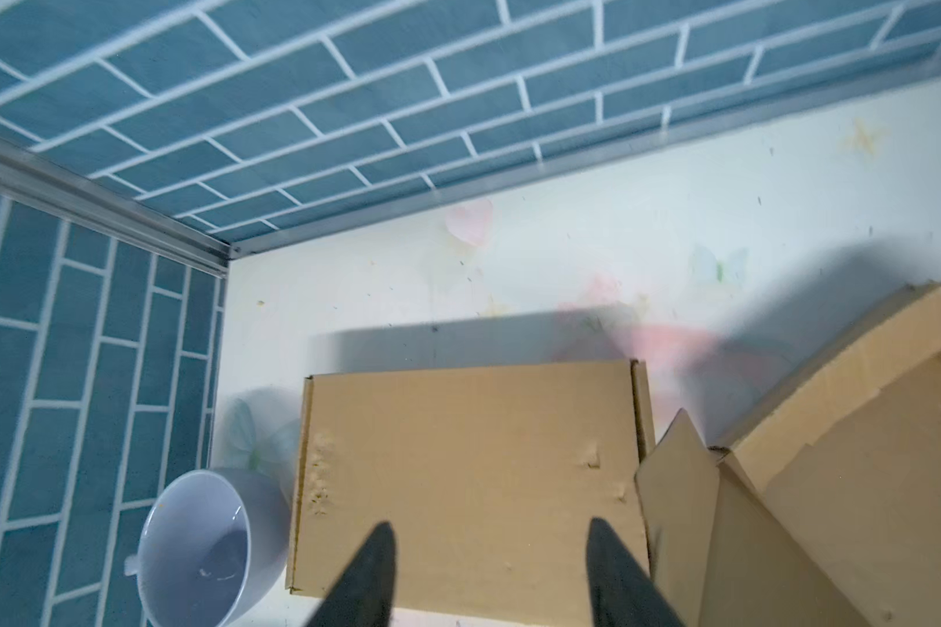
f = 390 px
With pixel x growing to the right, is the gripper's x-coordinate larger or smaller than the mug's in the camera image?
Larger.

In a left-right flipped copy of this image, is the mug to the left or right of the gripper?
Right.

